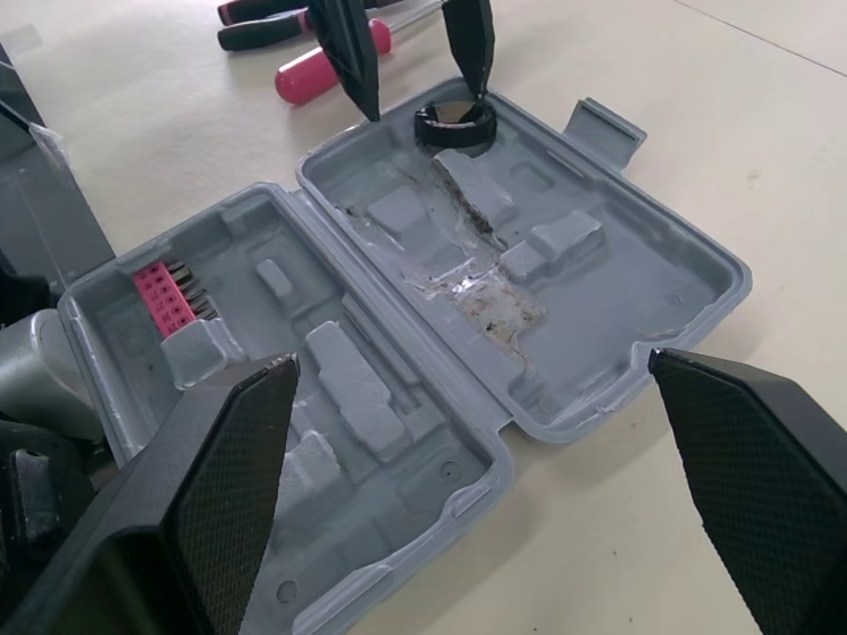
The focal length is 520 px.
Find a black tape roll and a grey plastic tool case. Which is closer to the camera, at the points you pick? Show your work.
Black tape roll: pixel (451, 125), depth ≈ 27.9 cm
Grey plastic tool case: pixel (437, 331), depth ≈ 21.4 cm
Comparison: 21.4 < 27.9
Answer: grey plastic tool case
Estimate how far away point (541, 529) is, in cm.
18.3
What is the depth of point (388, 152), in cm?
29.5
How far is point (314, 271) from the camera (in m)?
0.245
